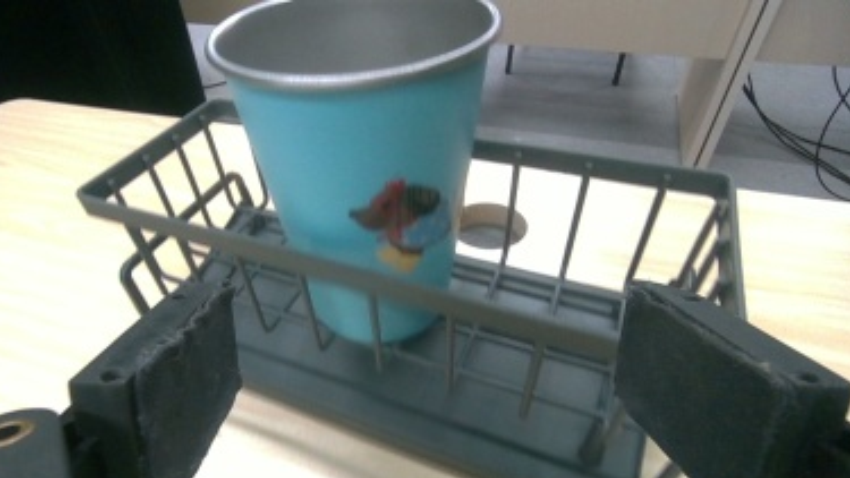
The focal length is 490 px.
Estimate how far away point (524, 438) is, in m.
0.198
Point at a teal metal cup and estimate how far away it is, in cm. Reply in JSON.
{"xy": [289, 48], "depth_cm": 17.9}
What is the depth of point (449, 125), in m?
0.135
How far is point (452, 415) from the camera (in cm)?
20.8
